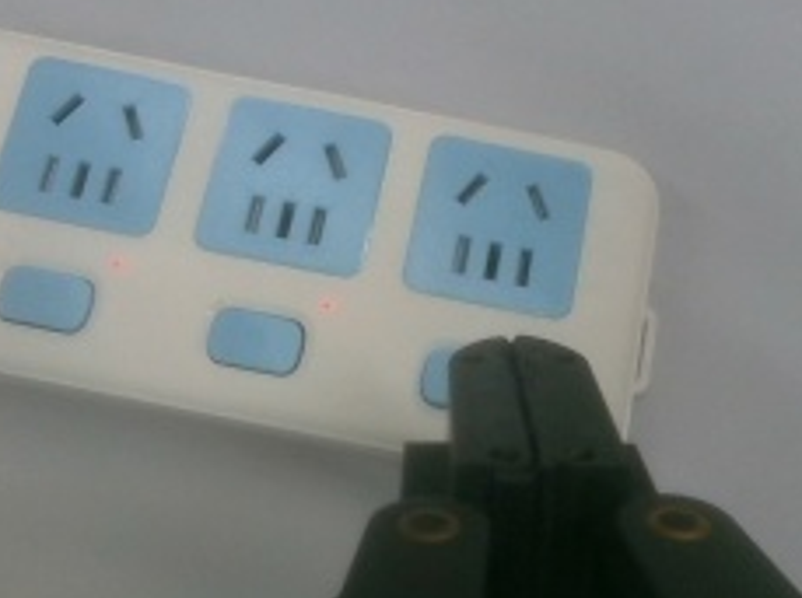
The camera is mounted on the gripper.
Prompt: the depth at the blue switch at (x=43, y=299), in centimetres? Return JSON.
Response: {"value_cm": 14.6}

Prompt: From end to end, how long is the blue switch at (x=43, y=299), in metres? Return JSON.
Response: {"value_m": 0.017}

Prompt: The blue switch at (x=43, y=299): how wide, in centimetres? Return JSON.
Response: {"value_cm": 1.2}

